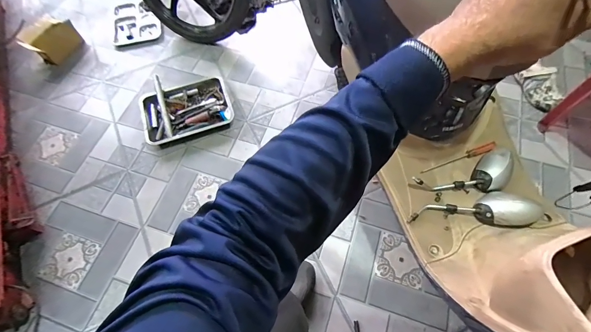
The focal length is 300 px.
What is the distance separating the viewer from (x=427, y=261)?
0.715 meters

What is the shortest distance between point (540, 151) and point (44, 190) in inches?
78.28

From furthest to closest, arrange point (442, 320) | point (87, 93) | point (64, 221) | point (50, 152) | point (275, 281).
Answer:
point (87, 93)
point (50, 152)
point (64, 221)
point (442, 320)
point (275, 281)

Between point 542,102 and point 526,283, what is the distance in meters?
1.124

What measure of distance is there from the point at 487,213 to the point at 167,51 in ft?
4.926

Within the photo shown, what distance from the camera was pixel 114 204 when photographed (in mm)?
1165

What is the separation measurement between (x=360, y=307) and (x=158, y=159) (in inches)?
36.12

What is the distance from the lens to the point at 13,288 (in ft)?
3.185

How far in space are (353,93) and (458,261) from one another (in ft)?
2.035

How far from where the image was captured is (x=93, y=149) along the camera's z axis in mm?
1268

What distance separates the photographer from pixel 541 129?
1.191 meters

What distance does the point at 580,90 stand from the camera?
3.414 feet

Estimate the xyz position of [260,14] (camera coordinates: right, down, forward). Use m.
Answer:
(-0.178, -0.770, 1.539)

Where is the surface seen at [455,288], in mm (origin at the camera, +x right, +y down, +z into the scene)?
(330, 253, 619)

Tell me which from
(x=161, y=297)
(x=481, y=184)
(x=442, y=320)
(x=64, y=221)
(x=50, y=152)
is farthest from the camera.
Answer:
(x=50, y=152)

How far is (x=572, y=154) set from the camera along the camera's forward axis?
113.0cm

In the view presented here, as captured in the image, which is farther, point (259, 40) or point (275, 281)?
point (259, 40)

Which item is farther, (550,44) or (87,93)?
(87,93)

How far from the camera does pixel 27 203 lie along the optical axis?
3.729ft

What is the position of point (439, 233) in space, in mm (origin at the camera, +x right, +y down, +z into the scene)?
(362, 170, 753)

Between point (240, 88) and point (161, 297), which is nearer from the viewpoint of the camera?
point (161, 297)

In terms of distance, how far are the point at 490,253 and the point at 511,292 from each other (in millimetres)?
220

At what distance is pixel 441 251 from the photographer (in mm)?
729
